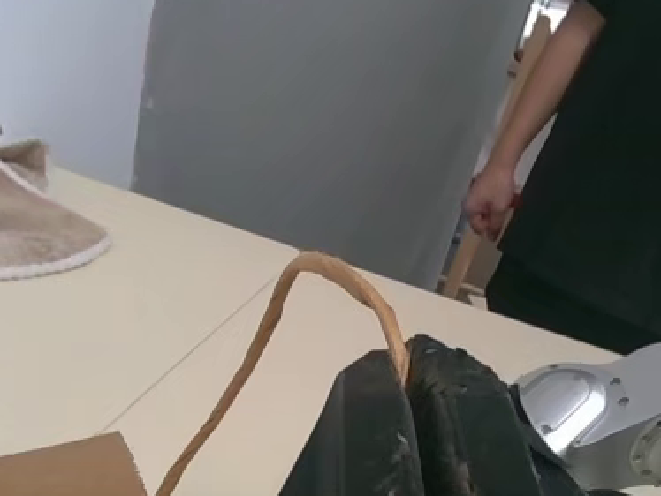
1. Looking at this photo, what's the depth of point (513,184)?
99.1 cm
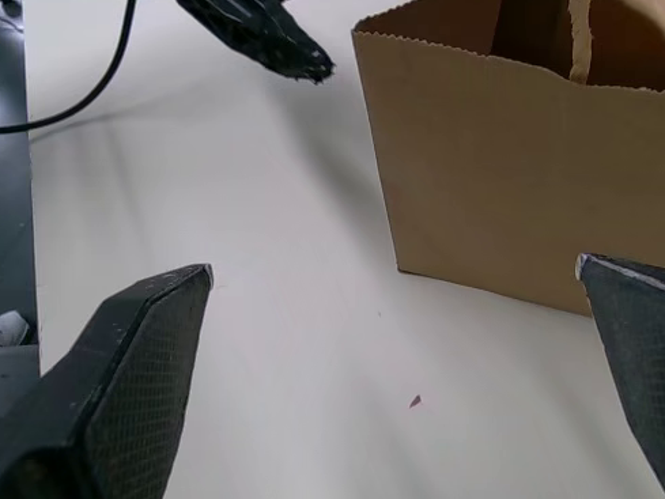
2. Looking at this photo, what's the depth of point (146,231)?
30.1 cm
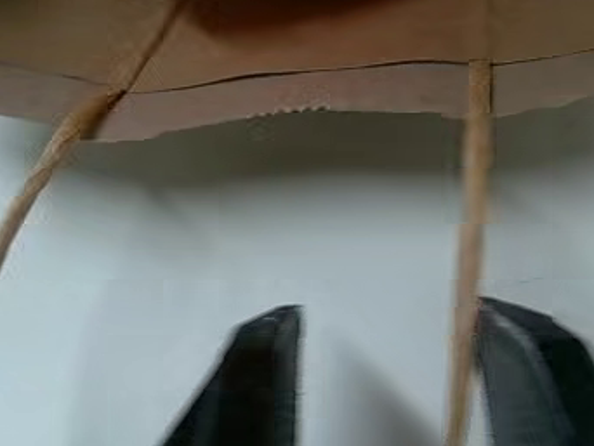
3. Looking at this photo, what's the depth of point (211,398)?
7.4 cm
